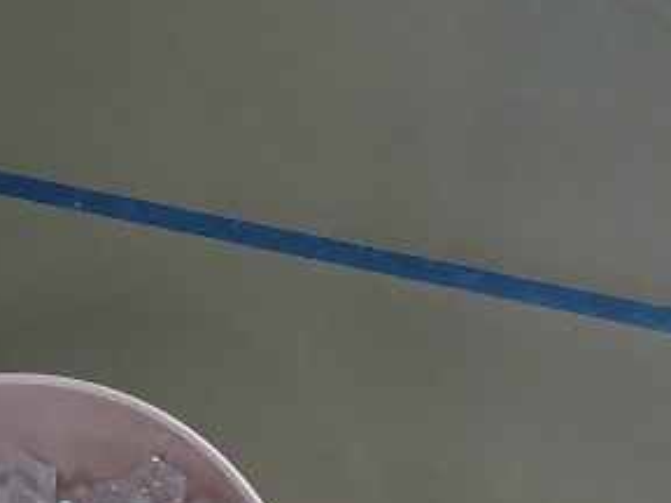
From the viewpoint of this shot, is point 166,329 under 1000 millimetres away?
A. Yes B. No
A
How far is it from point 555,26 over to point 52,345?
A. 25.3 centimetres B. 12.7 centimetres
A
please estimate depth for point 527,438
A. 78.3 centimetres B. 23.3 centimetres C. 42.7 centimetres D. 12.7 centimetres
C
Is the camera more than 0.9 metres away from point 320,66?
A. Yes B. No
B
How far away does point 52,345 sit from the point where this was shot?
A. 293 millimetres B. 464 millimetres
B
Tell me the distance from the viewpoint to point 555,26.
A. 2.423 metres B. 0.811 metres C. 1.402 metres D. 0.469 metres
D
